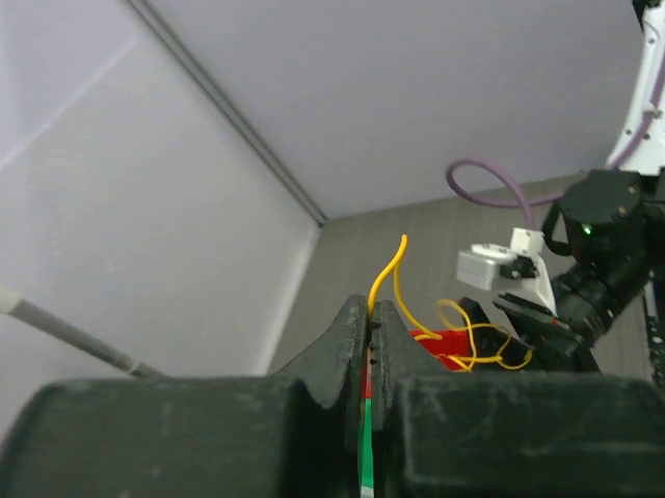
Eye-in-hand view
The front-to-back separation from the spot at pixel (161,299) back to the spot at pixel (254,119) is 18.3 cm.
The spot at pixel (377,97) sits 87.2 cm from the camera.
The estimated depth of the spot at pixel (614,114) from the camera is 75.0 cm.
